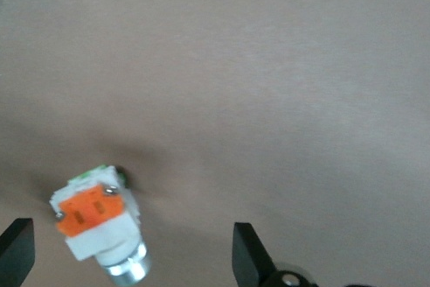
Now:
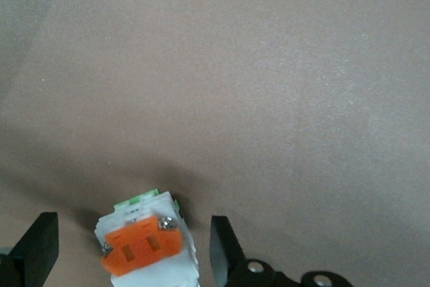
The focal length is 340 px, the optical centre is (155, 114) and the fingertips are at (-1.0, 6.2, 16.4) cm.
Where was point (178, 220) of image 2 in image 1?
[121, 189]
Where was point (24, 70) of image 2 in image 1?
out of view
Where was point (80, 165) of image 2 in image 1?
[37, 147]
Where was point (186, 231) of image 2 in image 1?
[129, 197]
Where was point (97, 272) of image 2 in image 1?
[54, 235]
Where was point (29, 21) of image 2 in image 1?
out of view
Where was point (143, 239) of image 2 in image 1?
[90, 204]
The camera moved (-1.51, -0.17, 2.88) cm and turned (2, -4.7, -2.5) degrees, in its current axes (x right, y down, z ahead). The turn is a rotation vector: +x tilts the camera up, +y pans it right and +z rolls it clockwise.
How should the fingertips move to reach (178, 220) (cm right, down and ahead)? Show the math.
Match in image 1: (121, 189)
Lens distortion: small
Corrected for the turn = (121, 189) rotated by (-2, 4.7, 2.5) degrees = (145, 200)
Shift in x = 145 - 178 = -33 px
Pixels from centre = 145 - 155 = -10 px
Depth = (focal length * move right - pixels from centre * move ahead) / shift = (340 * (-1.51) - (-10) * 2.88) / (-33) = (-513.4 - (-28.8)) / (-33) = -484.6 / (-33) = 14.7 cm
Right of the camera = (x - centre x) * depth / focal length = (178 - 155) * 14.7 / 340 = 1.0 cm
Down from the camera = (y - centre y) * depth / focal length = (220 - 114) * 14.7 / 340 = 4.6 cm
Offset = (right, down, depth) - fingertips = (1.0, 4.6, 14.7) - (-1.0, 6.2, 16.4) = (2.0, -1.6, -1.7) cm
Between the fingers? maybe
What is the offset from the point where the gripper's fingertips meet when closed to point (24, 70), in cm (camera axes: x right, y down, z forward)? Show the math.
Match in image 1: out of view, so can't triangulate
Depth by eye ≈ 15.5 cm
Right of the camera = (x - centre x) * depth / focal length = (24 - 155) * 15.5 / 340 = -6.0 cm
Down from the camera = (y - centre y) * depth / focal length = (70 - 114) * 15.5 / 340 = -2.0 cm
Offset = (right, down, depth) - fingertips = (-6.0, -2.0, 15.5) - (-1.0, 6.2, 16.4) = (-5.0, -8.2, -0.9) cm
Between the fingers? no
